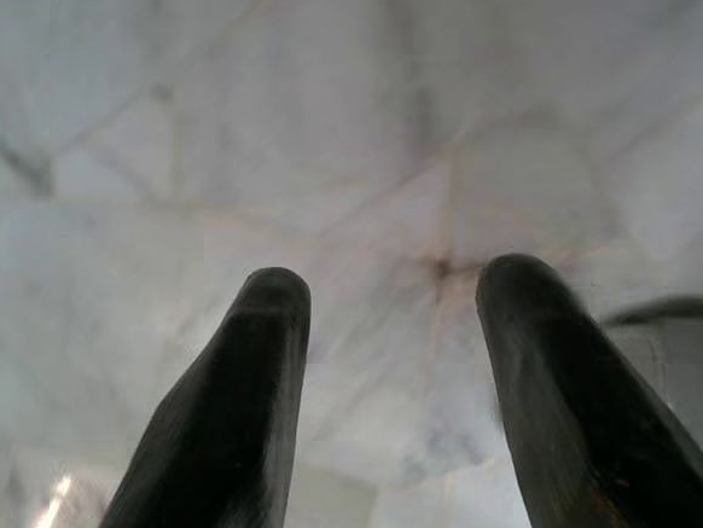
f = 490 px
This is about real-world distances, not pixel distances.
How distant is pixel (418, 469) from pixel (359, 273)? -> 276mm
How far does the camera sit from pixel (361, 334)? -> 659mm
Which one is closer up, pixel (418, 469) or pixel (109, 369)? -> pixel (418, 469)
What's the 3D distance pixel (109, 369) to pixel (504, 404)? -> 794mm
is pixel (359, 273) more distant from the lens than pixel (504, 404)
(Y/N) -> Y
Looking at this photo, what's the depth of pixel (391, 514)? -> 668mm
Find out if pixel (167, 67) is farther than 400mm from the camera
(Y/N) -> Y
